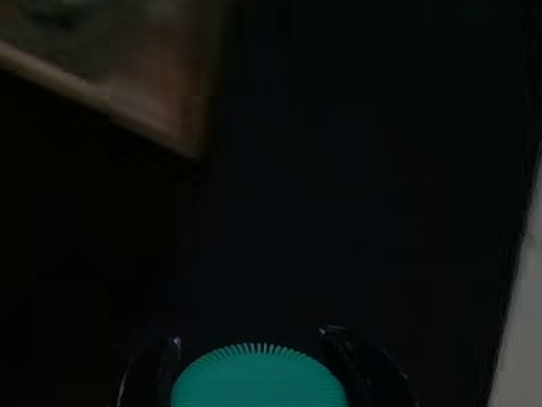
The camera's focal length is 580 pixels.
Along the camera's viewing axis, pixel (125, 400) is 8.3 centimetres out.
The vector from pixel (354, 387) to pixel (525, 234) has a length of 76.7 centimetres.
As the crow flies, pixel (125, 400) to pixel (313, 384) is 2.8 centimetres.
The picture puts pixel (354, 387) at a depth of 8.7 centimetres.
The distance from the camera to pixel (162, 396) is 8.5 centimetres.
